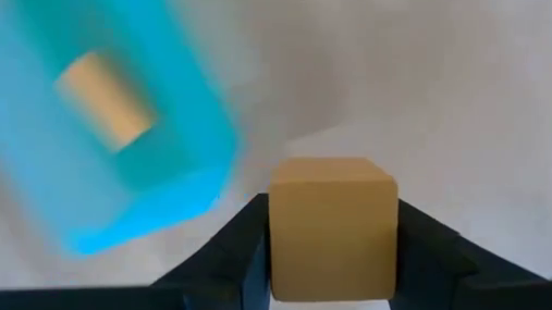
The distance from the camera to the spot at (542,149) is 20.3 centimeters.
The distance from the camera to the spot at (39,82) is 26.6 centimeters.
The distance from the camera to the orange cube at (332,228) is 7.8 centimeters.
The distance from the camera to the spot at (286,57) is 22.0 centimeters.
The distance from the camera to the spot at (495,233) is 22.7 centimeters.
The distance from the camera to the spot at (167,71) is 24.1 centimeters.
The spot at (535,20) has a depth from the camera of 18.2 centimeters.
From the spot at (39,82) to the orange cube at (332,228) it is 27.5 centimeters.
